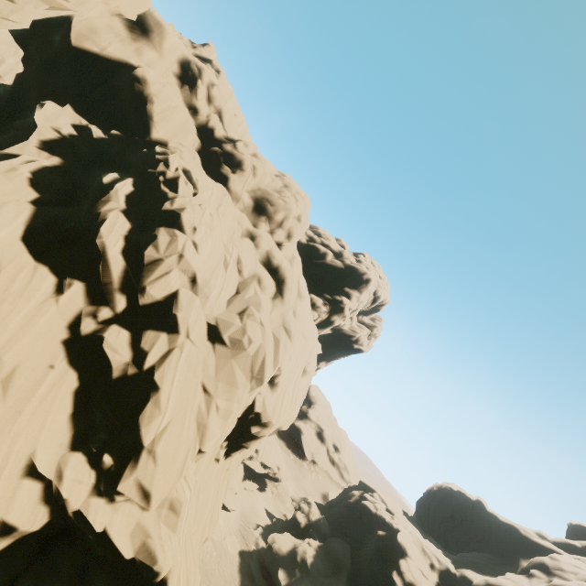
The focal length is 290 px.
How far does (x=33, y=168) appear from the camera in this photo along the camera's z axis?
14.8 metres

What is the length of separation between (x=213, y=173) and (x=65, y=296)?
701 inches

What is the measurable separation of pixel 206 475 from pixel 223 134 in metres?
29.9

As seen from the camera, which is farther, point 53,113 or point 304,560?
point 304,560

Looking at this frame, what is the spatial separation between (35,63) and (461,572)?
248ft

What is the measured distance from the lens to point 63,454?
1068 centimetres

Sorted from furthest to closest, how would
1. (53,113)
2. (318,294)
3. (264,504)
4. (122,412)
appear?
1. (264,504)
2. (318,294)
3. (53,113)
4. (122,412)

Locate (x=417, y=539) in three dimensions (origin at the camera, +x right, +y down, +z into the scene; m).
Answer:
(18.75, 37.29, 44.28)

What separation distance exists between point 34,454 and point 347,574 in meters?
51.2

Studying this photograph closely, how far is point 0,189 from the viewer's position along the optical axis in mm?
13031

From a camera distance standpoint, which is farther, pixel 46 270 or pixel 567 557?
pixel 567 557

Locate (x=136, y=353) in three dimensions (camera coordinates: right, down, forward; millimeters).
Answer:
(-7372, 2875, 13836)

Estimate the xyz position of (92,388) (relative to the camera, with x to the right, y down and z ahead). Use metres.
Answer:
(-8.57, 4.10, 12.55)

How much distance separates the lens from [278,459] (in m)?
66.6

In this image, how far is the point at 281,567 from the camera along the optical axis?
40969 mm

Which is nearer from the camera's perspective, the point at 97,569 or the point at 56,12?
the point at 97,569

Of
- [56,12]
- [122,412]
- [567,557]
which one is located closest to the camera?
[122,412]

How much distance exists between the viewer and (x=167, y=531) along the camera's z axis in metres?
11.1

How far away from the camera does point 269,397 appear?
20.8 metres

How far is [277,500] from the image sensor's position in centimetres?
6819

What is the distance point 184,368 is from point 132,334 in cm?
298

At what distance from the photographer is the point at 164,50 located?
2616cm

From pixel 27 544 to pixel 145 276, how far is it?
10.6 m
